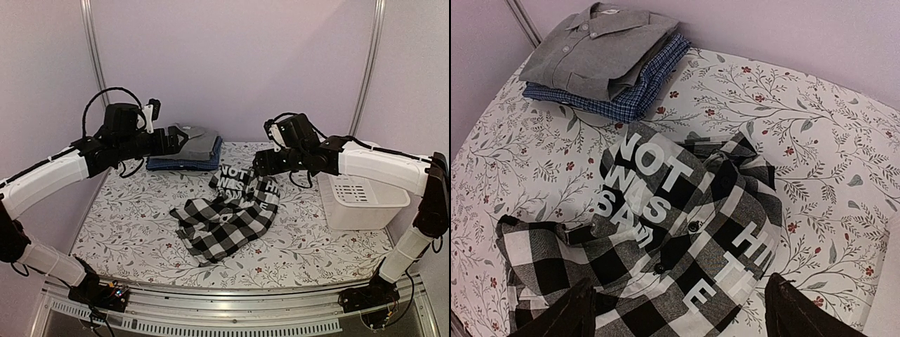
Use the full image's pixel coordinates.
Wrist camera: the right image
Give the distance from the end effector fingertips to the folded blue shirt seen at (x=641, y=92).
Answer: 288mm.
Robot self-check: advance 200mm in gripper direction; still short of the plain grey shirt seen at (x=592, y=49)?
Answer: Yes.
In the camera on the hand, the plain grey shirt seen at (x=592, y=49) is how much up or down from the gripper center line?
Answer: 115mm up.
